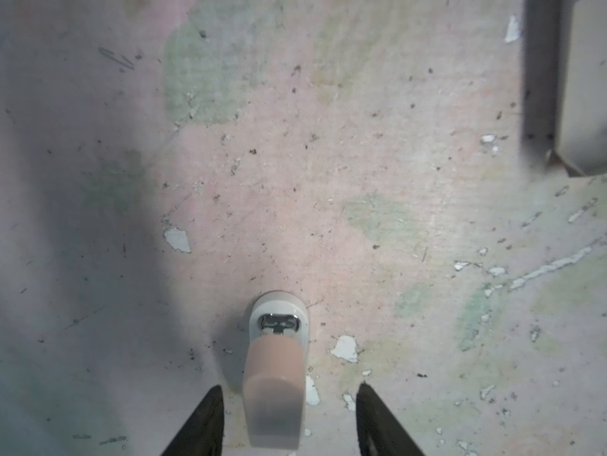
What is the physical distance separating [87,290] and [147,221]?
0.049 m

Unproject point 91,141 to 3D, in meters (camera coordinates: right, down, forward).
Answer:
(-0.081, -0.030, 0.095)

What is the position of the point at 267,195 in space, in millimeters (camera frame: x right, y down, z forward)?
(-15, -12, 103)

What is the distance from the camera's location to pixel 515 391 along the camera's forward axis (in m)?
0.138

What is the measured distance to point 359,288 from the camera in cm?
11.7

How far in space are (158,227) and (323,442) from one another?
0.493 feet

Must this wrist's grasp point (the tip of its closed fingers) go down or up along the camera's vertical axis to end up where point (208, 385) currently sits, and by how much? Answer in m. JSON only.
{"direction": "down", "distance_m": 0.024}

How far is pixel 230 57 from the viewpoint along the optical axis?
0.089 m

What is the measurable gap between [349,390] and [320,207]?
3.83 inches

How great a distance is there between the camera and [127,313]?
11.9cm

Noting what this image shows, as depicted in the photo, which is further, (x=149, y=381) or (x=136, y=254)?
(x=149, y=381)

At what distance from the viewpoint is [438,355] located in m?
0.129

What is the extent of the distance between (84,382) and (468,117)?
0.220 metres

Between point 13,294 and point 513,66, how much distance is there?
0.740ft

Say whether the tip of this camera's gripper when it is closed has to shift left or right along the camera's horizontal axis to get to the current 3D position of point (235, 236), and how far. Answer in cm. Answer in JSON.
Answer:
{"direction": "left", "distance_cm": 2.3}

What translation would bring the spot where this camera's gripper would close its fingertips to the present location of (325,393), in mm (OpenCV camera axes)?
(18, 28, 47)

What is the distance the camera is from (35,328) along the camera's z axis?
12.1cm

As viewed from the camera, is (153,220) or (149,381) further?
(149,381)

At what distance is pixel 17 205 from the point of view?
0.102m

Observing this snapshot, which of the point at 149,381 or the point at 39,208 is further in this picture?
the point at 149,381

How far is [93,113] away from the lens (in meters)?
0.092

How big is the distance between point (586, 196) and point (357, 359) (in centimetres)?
11.2

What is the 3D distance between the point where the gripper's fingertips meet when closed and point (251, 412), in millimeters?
16

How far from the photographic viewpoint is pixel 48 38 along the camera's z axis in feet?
0.280

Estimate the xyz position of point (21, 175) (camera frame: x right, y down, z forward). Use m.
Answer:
(-0.114, -0.020, 0.098)
